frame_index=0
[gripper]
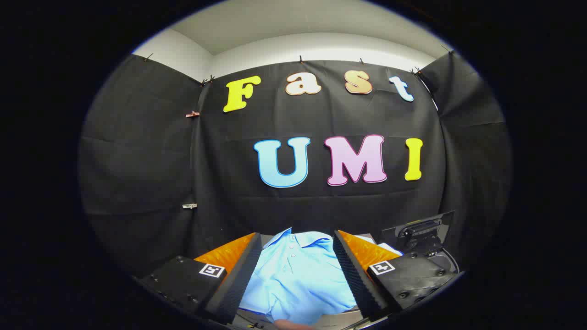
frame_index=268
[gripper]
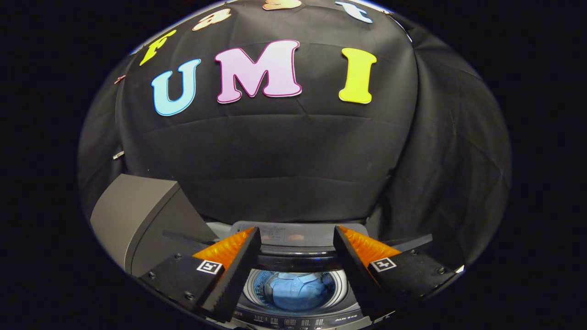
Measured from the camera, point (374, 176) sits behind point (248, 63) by 31.6 cm.
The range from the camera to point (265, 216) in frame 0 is 89.2 cm.
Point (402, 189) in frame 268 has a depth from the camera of 64.5 cm.
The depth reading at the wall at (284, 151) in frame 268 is 61.4 cm.
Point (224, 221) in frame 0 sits 92.2 cm from the camera.
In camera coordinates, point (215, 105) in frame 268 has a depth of 48.0 cm.
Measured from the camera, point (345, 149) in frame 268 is 61.1 cm away.
